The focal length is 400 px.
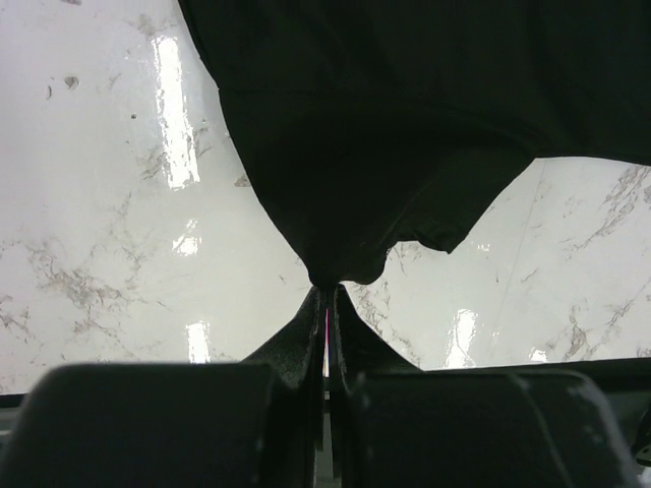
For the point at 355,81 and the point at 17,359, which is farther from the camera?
the point at 17,359

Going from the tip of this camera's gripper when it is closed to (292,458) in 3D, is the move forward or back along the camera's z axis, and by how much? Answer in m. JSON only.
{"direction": "back", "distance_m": 0.094}

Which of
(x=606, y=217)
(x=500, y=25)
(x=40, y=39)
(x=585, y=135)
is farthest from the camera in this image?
(x=606, y=217)

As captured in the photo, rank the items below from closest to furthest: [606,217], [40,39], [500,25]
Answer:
1. [40,39]
2. [500,25]
3. [606,217]

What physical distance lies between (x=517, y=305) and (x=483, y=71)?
0.156 m

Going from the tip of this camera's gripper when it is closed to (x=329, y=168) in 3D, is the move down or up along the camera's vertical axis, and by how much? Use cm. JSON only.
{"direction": "up", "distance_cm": 5.8}

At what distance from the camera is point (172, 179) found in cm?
20.0

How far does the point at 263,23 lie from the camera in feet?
0.568

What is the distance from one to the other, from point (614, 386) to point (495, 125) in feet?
0.867

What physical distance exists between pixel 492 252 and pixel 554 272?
0.052 m

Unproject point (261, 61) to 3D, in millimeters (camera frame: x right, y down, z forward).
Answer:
(-31, -83, 179)

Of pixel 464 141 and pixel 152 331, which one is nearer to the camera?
pixel 464 141

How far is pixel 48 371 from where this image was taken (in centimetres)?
24.0

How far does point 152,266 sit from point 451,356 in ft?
0.678

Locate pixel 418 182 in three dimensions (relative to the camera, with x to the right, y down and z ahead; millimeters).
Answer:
(44, -32, 200)

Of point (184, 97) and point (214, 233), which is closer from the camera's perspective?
point (184, 97)

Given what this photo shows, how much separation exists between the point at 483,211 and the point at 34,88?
23.1cm

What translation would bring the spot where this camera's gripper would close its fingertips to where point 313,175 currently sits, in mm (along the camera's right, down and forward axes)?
(-7, -54, 51)

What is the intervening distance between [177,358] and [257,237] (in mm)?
98

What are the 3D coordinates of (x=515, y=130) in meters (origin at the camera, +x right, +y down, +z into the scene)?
(0.098, -0.062, 0.212)

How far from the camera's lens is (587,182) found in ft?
0.776

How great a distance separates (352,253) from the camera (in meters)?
0.195

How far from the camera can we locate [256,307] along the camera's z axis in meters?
0.241

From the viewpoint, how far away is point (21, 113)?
0.580 ft

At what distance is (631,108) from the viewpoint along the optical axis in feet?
0.711

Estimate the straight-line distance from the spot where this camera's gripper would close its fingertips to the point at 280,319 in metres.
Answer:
0.106

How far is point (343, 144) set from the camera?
20.1 cm
